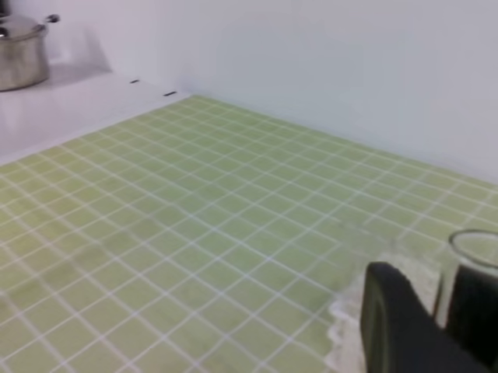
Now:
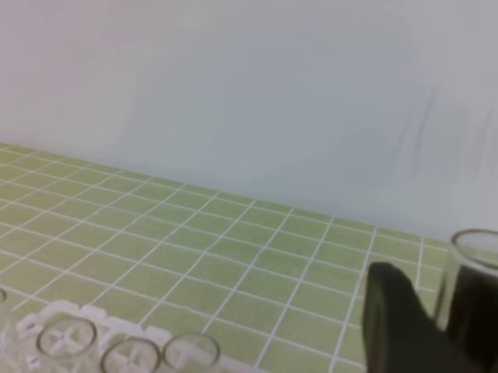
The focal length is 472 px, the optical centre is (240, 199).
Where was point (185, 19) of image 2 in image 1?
[457, 34]
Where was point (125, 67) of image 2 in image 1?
[395, 69]
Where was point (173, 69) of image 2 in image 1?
[439, 72]
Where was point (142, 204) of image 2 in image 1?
[401, 182]
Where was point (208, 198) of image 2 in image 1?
[456, 180]
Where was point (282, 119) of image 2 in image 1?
out of view
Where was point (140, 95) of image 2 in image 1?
[404, 92]
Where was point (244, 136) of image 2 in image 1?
[497, 131]
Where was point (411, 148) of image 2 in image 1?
out of view
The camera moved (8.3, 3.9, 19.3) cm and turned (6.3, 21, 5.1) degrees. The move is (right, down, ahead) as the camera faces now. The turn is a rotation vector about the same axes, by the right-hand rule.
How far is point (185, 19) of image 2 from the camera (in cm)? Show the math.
Same point in image 1: (457, 34)
Lens distortion: small
Corrected for the turn = (457, 34) rotated by (-6.3, -21, -5.1) degrees = (256, 93)
Shift in y = 93 - 19 = 74 px
Pixels from centre = 93 - 199 = -106 px
Depth = (focal length * move down - pixels from centre * move ahead) / shift = (472 * 3.9 - (-106) * 19.3) / 74 = (1840.8 - (-2045.8)) / 74 = 3886.6 / 74 = 52.5 cm
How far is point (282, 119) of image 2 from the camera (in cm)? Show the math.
Same point in image 1: out of view, so can't triangulate
Depth by eye ~ 53.4 cm
